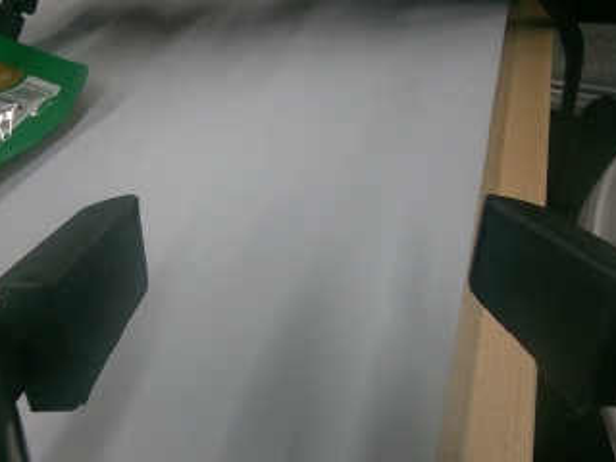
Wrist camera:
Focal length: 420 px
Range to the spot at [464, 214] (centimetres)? 16.0 cm
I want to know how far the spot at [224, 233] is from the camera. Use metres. 0.159 m
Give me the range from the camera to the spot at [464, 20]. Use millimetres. 240 mm
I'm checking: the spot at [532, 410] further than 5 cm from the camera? Yes
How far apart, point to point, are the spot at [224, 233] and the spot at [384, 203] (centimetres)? 6.3 cm
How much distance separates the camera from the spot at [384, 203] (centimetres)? 16.5 cm
